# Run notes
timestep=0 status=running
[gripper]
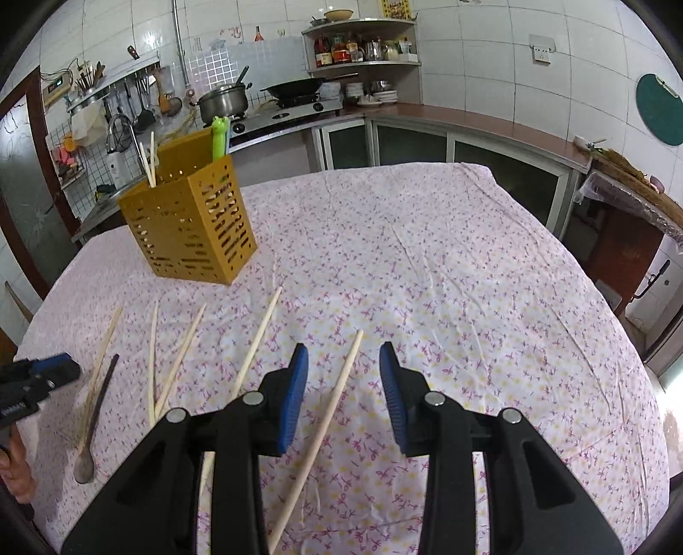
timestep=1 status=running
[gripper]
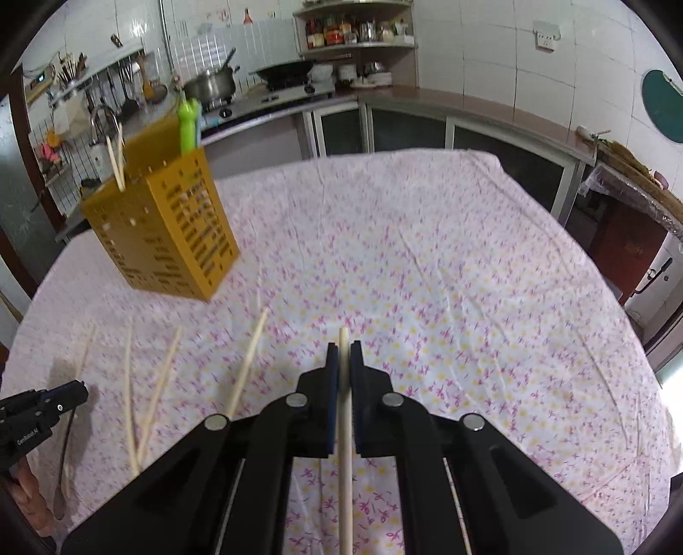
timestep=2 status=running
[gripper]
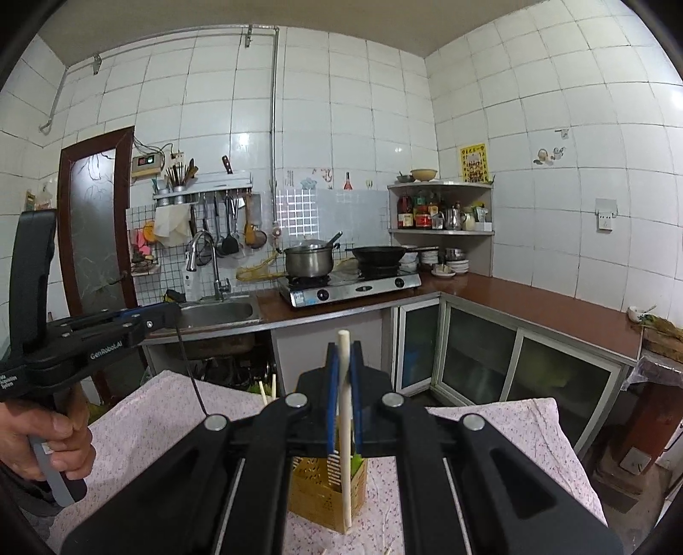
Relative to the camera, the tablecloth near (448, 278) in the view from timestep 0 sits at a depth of 9.6 inches.
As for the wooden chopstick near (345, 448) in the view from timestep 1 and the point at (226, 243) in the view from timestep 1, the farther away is the point at (226, 243) in the view from timestep 1.
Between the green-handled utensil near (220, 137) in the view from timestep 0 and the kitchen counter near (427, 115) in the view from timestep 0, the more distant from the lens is the kitchen counter.
